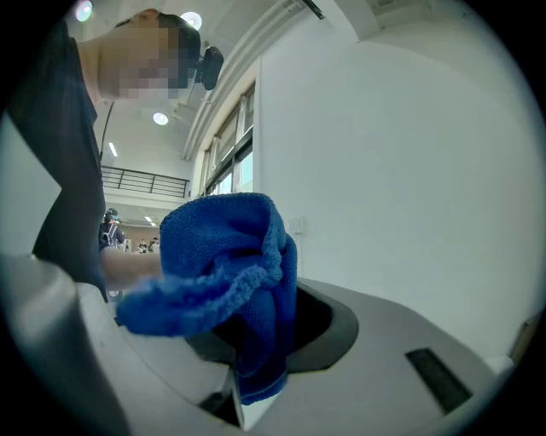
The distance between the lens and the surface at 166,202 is 157.4 in.
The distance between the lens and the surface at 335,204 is 20.4 in.
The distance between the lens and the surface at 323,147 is 22.8 in.
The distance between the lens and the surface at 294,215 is 26.8 in.
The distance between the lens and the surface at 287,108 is 31.7 in.
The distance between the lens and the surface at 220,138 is 145.0 in.
